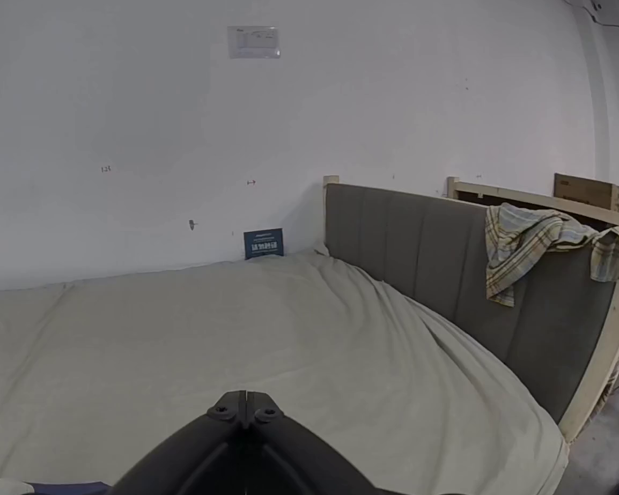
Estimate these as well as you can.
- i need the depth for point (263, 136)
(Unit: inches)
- 49.3 inches.
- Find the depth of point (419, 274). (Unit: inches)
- 30.0 inches.
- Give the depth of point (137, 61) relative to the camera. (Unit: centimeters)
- 96.9 centimeters.
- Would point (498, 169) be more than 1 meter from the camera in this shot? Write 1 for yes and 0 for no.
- 1
